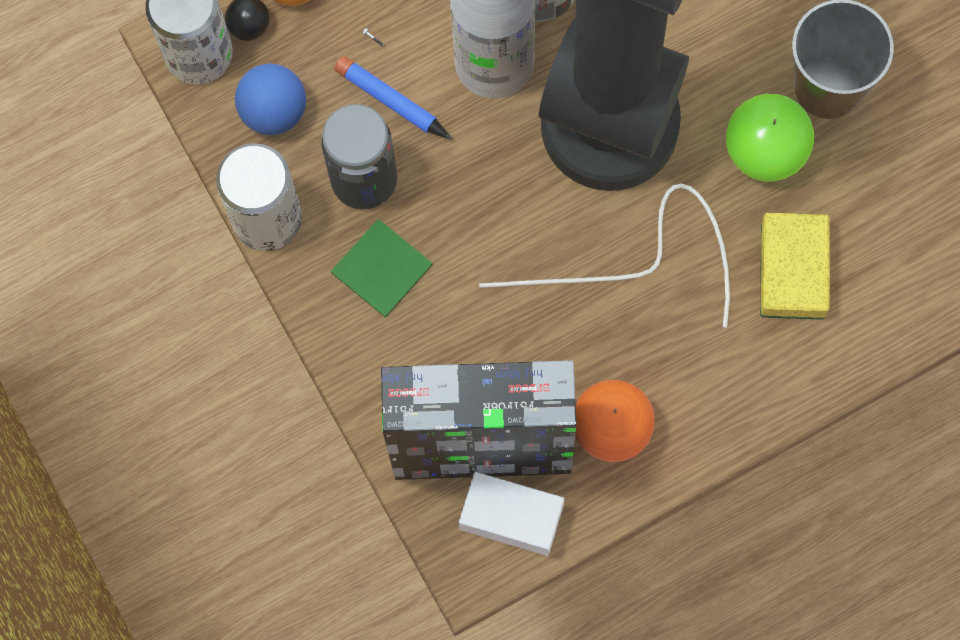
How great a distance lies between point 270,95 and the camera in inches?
84.46

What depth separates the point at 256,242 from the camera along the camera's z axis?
84.47 inches

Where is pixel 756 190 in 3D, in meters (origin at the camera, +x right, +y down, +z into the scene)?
(0.259, -0.121, 2.182)

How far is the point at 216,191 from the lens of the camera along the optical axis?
219.1 centimetres

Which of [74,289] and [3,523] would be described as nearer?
[3,523]

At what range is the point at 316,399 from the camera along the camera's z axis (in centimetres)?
292.5

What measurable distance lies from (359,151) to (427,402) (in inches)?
10.57

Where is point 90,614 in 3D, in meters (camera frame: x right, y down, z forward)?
(-0.419, 0.317, 2.504)

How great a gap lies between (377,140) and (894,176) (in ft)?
1.622

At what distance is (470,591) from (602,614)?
785 millimetres

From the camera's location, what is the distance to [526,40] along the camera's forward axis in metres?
2.108

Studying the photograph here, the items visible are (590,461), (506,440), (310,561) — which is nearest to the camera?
(506,440)

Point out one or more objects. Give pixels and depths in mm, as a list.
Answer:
- sponge (794, 266): 2128 mm
- can (259, 196): 2060 mm

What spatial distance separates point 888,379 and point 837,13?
33.9 centimetres

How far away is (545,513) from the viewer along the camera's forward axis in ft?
6.786

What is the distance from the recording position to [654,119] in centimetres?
205.0

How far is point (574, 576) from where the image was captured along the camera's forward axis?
2861 millimetres

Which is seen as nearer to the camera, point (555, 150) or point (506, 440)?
point (506, 440)
